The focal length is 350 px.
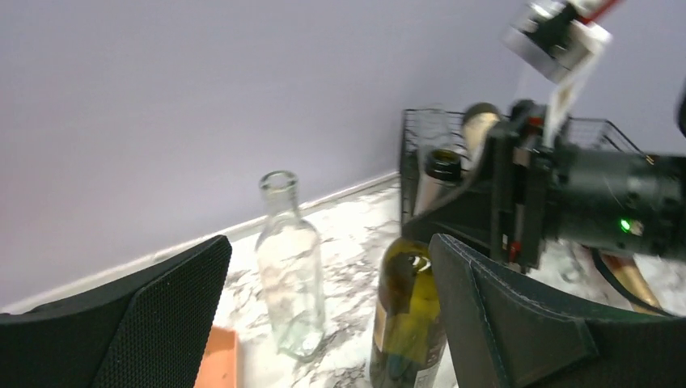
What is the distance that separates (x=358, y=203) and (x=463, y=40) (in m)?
0.36

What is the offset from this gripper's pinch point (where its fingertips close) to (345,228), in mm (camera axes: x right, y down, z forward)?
(6, 34, 469)

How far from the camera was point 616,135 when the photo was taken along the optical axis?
0.61m

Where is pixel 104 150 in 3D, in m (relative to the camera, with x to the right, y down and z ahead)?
(-0.313, -0.061, 0.449)

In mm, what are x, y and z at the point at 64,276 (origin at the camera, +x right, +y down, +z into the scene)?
(-422, 118, 518)

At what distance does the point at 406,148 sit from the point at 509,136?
40.9 centimetres

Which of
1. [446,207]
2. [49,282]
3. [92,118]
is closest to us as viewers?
[446,207]

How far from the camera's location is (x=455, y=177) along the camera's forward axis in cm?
25.4

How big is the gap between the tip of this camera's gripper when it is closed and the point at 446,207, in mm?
120

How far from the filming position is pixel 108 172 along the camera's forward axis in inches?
18.39

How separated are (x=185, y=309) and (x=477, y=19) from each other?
2.313ft

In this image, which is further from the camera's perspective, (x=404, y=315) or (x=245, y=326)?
(x=245, y=326)

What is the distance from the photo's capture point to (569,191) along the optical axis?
19.0 cm

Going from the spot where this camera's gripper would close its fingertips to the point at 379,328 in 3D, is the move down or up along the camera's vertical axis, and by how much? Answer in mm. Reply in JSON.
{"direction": "down", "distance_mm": 108}

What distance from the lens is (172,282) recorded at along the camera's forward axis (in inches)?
3.89

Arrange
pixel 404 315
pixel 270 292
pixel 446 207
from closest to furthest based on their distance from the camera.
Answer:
pixel 446 207, pixel 404 315, pixel 270 292

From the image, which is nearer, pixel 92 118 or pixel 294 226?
pixel 294 226

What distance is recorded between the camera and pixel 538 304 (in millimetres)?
75

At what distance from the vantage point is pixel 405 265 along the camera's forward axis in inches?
11.67

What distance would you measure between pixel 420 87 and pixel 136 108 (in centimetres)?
47.2

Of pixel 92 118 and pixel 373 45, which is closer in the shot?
pixel 92 118

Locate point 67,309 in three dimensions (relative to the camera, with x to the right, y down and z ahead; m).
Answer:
(-0.057, 0.023, 0.070)

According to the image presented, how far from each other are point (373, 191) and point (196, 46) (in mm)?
401

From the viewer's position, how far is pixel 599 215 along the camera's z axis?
0.18m

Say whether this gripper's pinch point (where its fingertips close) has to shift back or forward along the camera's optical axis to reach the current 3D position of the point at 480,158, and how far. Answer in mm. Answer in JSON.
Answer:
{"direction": "forward", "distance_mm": 56}

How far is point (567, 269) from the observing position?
54.4 centimetres

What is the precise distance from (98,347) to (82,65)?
43.9 centimetres
